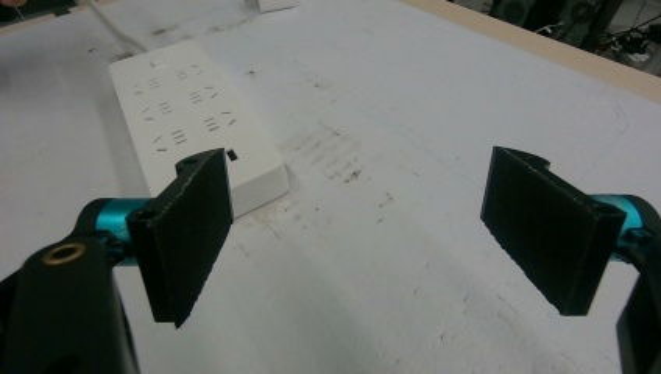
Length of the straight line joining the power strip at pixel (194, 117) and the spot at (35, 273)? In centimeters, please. 22
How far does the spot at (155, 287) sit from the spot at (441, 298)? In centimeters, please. 16
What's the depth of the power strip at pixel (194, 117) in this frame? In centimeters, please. 26
